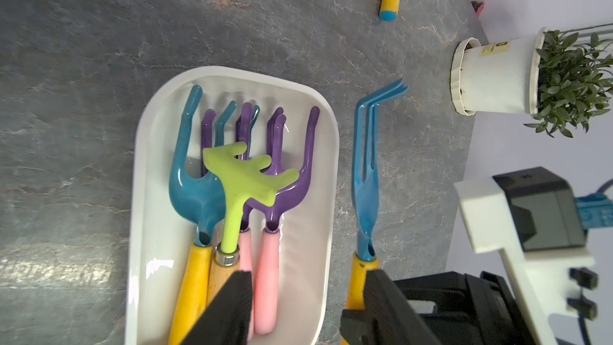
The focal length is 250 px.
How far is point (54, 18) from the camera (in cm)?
16.1
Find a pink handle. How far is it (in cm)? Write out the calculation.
Pixel: (267, 272)
Edges: (263, 334), (270, 232)
Size in pixels = sqrt((270 - 263)^2 + (334 - 232)^2) = 102 px
Real size ≈ 9.7 cm
Distance from the camera = focal length * real size / size in pixels = 250 * 9.7 / 102 = 23.8 cm
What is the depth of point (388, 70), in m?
0.400
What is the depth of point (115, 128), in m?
0.185
